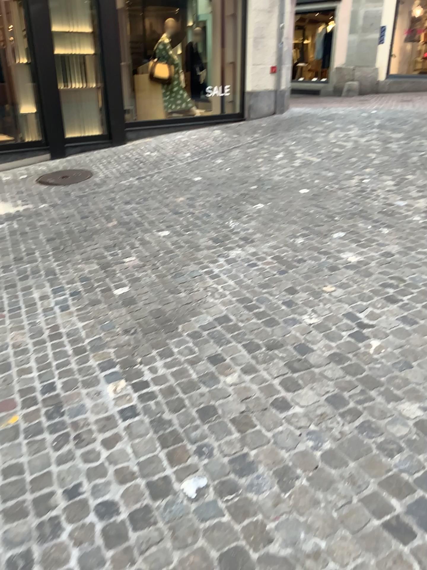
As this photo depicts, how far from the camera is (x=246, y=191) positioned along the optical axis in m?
4.98

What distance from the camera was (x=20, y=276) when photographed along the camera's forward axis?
3641 millimetres

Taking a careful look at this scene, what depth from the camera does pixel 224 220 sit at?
14.1ft

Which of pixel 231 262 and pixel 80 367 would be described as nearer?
pixel 80 367

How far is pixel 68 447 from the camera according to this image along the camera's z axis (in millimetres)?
1955

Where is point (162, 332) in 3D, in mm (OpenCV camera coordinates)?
(-289, 304, 2715)

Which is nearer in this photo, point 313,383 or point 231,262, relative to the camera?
point 313,383

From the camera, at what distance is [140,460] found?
186 centimetres

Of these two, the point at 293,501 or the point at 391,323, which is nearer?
the point at 293,501

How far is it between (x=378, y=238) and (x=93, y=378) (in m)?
2.36

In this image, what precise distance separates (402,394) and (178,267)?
1899 mm

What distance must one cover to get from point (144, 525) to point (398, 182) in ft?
13.7

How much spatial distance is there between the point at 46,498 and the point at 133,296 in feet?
5.14

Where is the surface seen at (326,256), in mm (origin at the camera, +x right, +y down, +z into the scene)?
(820, -163, 3389)

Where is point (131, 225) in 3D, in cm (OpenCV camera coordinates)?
(-77, -51, 448)

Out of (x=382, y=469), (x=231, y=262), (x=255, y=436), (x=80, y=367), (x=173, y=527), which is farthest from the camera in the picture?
(x=231, y=262)

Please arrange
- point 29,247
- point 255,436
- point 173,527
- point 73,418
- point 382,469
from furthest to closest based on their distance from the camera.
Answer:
point 29,247 > point 73,418 > point 255,436 > point 382,469 > point 173,527

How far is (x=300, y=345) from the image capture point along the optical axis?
245cm

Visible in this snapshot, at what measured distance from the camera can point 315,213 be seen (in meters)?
4.22

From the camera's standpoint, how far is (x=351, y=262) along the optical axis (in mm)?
3244

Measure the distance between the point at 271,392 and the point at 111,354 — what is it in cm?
92

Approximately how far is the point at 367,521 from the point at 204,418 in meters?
0.76

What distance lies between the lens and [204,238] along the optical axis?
13.0 ft
